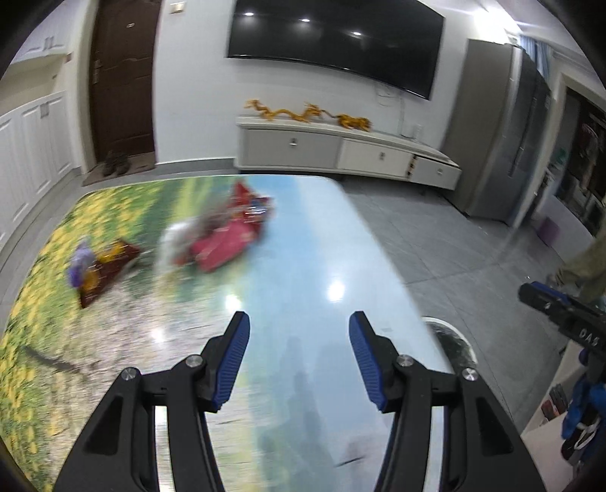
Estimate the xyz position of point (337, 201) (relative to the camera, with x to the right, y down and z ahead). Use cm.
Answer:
(6.7, -9.7, 40.8)

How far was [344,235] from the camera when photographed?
0.336 m

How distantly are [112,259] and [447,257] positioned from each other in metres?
1.414

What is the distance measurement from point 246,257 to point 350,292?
0.422 feet

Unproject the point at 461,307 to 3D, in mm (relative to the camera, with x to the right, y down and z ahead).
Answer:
(745, 244, 866)

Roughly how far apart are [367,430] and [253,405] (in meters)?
0.096

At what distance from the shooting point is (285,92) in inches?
49.69

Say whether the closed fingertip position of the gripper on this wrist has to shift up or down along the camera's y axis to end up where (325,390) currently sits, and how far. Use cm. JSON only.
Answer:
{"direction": "down", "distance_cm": 7.9}

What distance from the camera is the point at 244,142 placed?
1178 millimetres

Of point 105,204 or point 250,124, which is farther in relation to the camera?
point 250,124

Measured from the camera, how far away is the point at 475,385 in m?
0.055

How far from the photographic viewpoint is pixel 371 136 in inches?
52.57

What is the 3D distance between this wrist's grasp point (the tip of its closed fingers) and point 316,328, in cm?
9.6

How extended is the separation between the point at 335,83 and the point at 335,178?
0.721 m

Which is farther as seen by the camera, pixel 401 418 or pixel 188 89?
pixel 188 89

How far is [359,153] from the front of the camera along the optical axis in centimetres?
139.6

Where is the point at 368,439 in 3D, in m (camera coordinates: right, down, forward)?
(0.056, 0.150, 0.139)

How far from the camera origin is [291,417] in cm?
15.1

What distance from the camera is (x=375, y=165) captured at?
1.480 m

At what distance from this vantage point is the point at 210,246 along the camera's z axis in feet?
0.769

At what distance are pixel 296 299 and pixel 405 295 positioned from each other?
5.34 inches

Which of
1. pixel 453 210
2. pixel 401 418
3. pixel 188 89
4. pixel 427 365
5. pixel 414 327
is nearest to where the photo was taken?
pixel 401 418

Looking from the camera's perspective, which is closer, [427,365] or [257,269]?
[427,365]

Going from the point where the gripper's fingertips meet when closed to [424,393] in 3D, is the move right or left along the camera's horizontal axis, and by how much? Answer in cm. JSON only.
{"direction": "right", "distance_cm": 4.0}

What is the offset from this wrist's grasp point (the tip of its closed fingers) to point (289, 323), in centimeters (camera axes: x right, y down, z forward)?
(-1.0, 3.1, 8.7)

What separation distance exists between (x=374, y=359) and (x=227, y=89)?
5.316 feet

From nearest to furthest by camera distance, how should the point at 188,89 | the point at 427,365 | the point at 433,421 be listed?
1. the point at 433,421
2. the point at 427,365
3. the point at 188,89
